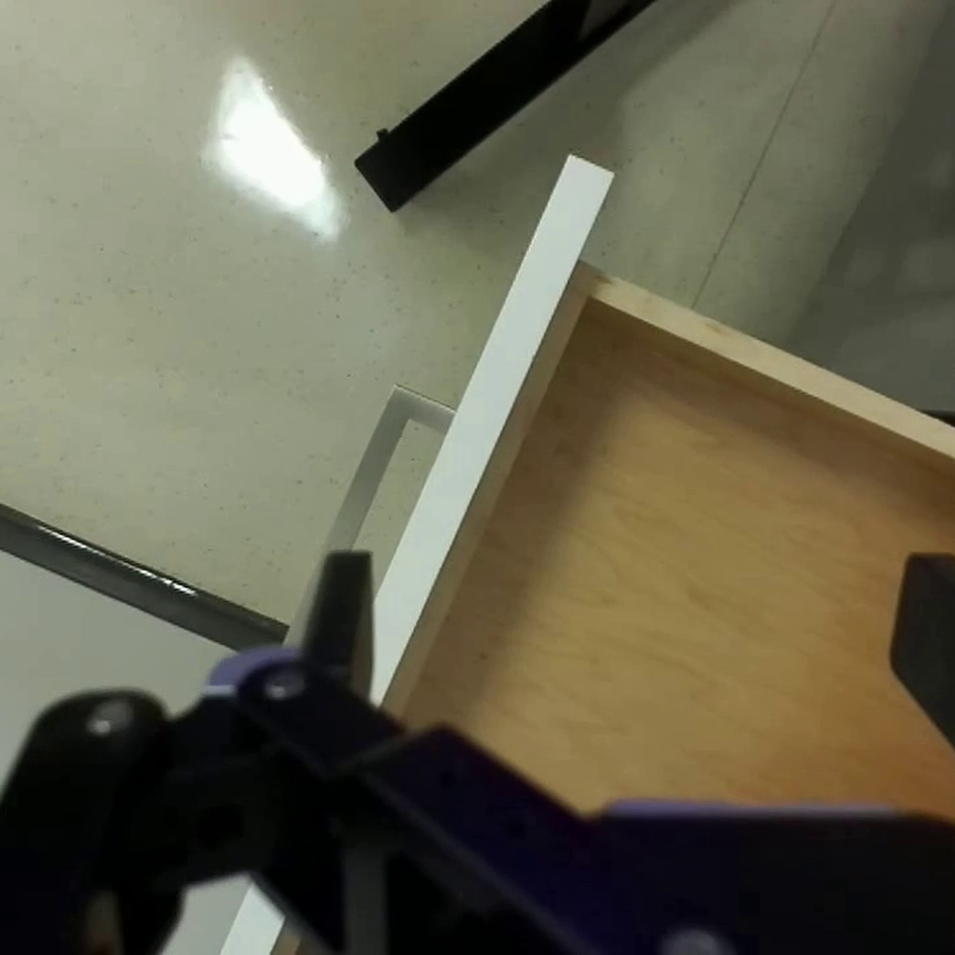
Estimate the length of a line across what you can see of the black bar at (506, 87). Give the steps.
Actual size ≈ 7.2 cm
Opposite edges: (481, 56), (523, 108)
Apparent size = √((523 − 481)² + (108 − 56)²) = 67 px
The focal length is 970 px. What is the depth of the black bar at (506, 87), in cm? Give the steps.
Distance = focal length × actual size ÷ apparent size = 970 × 7.2 ÷ 67 = 104.2 cm
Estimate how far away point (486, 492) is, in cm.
40.9
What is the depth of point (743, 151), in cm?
120.5
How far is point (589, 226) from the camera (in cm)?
38.2
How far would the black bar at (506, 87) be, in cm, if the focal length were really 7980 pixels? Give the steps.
Distance = focal length × actual size ÷ apparent size = 7980 × 7.2 ÷ 67 = 857.6 cm
